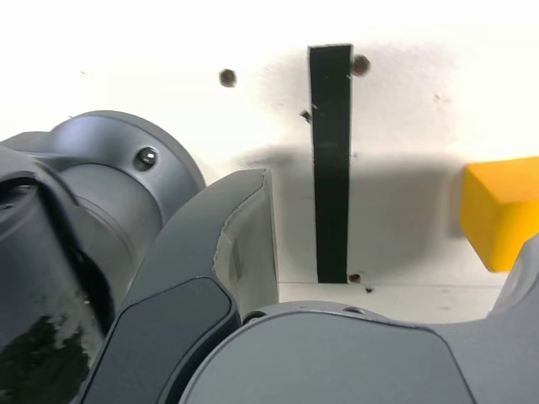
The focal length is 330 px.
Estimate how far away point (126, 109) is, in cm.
17.8
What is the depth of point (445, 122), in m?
0.162
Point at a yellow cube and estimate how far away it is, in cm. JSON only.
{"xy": [501, 211], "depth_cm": 14.0}
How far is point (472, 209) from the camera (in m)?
0.168
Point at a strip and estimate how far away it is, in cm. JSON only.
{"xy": [330, 161], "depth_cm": 18.0}
